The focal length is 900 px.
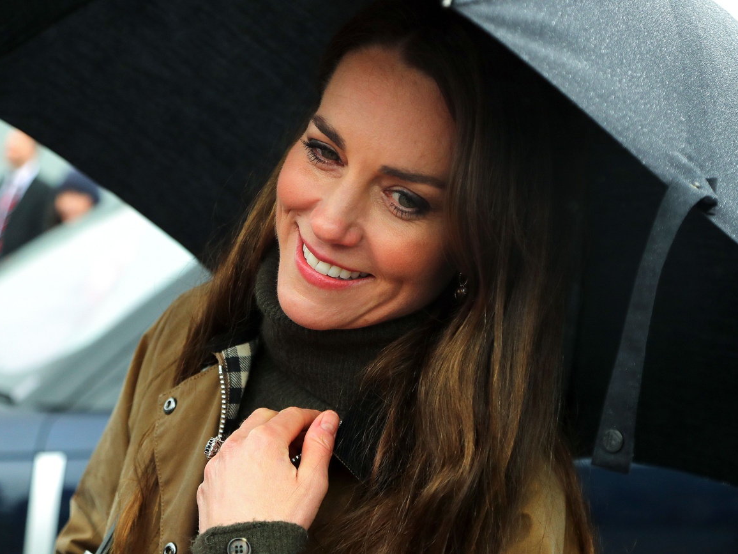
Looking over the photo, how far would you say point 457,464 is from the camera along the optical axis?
188cm

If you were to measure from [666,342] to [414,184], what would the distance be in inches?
32.3

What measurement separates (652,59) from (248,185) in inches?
58.0

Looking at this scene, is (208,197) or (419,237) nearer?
(419,237)

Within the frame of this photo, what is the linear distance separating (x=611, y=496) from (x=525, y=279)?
1.27 metres

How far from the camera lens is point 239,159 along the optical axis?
271 cm

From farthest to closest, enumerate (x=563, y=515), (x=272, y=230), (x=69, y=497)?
(x=69, y=497), (x=272, y=230), (x=563, y=515)

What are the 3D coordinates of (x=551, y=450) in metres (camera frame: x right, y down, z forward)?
(0.41, 0.40, 2.04)

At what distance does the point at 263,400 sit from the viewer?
7.38ft

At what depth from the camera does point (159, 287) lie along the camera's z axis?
3726 mm

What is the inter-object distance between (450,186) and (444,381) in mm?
424

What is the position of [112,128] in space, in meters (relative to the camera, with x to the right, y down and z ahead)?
(-0.76, -0.44, 2.65)

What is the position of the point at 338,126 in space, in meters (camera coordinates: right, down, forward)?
(-0.07, -0.34, 2.02)

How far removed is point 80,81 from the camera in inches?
101

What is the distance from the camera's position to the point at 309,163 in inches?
82.3

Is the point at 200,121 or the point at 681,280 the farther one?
the point at 200,121

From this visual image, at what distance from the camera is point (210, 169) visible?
2723 millimetres

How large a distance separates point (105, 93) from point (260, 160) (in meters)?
0.48

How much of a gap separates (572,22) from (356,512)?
1.10 metres

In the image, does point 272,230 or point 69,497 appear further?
point 69,497

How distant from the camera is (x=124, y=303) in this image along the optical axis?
3.71 m

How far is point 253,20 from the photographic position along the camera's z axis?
244cm

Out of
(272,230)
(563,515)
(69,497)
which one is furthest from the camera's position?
(69,497)
